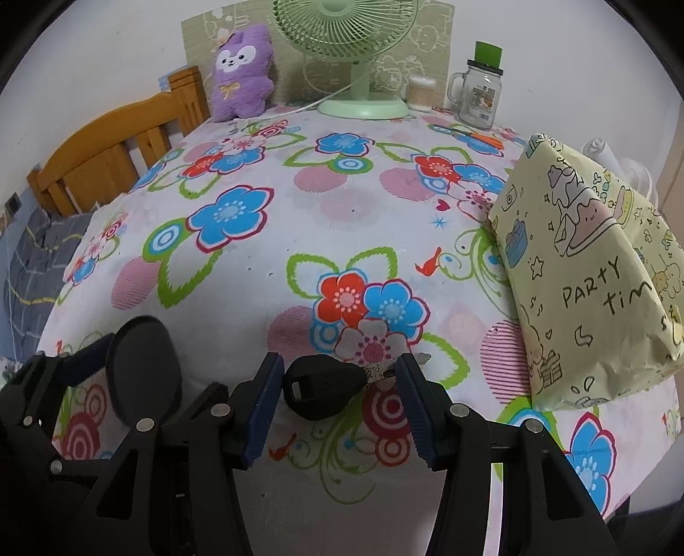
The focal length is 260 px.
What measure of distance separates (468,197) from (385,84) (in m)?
0.424

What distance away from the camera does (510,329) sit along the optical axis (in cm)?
14.3

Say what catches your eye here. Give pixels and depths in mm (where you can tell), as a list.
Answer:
- green fan (364,51)
- black-headed key (324,382): 113 mm
- cotton swab box (421,94): 396 mm
- glass jar mug (480,89)
- yellow wrapped box (589,273)
- purple plush toy (241,72)

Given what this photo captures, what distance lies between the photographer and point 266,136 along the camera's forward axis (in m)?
0.331

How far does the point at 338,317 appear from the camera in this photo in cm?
15.3

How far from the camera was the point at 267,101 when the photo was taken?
1.545 feet

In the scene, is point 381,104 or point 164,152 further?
point 164,152

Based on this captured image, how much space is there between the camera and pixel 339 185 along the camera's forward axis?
0.235 m

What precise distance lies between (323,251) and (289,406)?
10.9cm

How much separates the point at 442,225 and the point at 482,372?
0.405 feet

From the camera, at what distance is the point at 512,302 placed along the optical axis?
0.157m

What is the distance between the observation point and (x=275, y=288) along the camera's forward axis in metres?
0.166

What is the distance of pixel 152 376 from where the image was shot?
0.366ft

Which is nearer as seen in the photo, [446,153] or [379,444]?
[379,444]

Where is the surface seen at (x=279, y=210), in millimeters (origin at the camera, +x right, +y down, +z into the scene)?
(-52, -70, 214)

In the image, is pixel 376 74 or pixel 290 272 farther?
pixel 376 74

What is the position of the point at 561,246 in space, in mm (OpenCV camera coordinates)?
(115, -24, 99)

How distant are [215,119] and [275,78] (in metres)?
0.164
